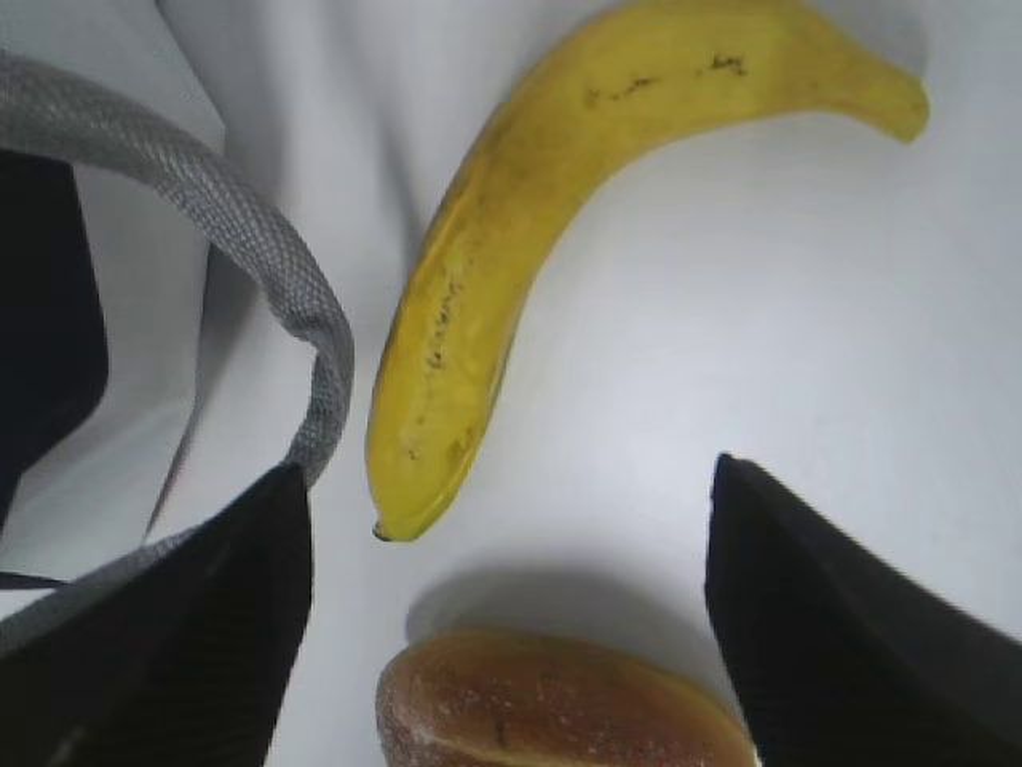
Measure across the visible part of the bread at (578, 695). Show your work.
Real size: about 11.0 cm
Edges: (377, 695), (716, 695)
Apparent size = 716 - 377 = 339 px
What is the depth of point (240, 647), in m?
0.092
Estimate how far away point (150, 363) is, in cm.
23.7
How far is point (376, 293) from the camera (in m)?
0.258
